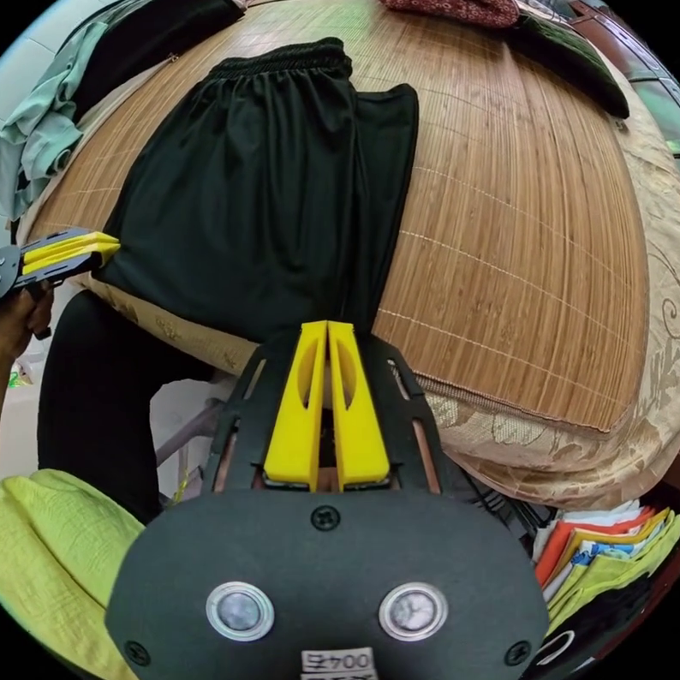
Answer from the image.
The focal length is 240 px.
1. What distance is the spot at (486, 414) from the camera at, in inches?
9.1
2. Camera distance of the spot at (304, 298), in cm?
21.5
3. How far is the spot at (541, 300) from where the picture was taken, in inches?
8.7
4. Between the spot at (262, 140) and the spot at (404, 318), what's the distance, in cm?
25.4
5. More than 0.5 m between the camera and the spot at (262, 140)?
No.
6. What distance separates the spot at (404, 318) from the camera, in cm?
23.2
